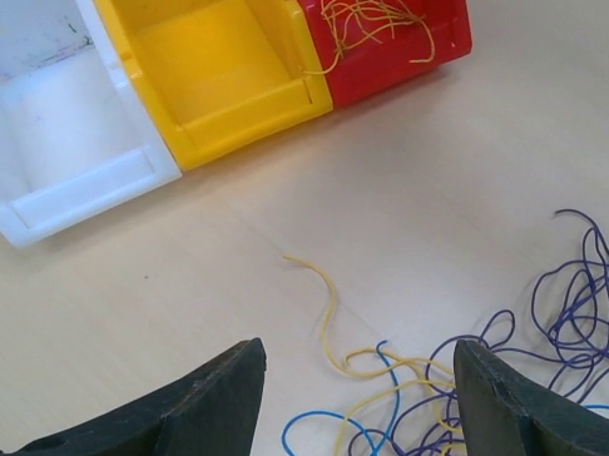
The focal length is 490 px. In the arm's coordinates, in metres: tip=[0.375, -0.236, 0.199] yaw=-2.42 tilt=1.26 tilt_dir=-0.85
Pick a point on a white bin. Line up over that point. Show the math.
White bin: at (48, 127)
Going straight down, the gripper lands at: (373, 421)
Error right in the picture ≈ -0.256 m
Error up in the picture ≈ 0.228 m
Picture right, in the arm's axes = (cos(yaw), sin(yaw)) = (cos(-2.42), sin(-2.42)) = (-0.751, -0.661)
Picture up, in the arm's axes = (-sin(yaw), cos(yaw)) = (0.661, -0.751)
Move = error right * picture right + error up * picture up = -0.256 * (-0.751, -0.661) + 0.228 * (0.661, -0.751) = (0.343, -0.002) m
New position = tip + move = (0.375, -0.236) + (0.343, -0.002) = (0.718, -0.238) m
Length of the move = sqrt(0.343^2 + (-0.002)^2) = 0.343 m
Lined up before moving (within 0.02 m)? 0.343 >= 0.02, so no
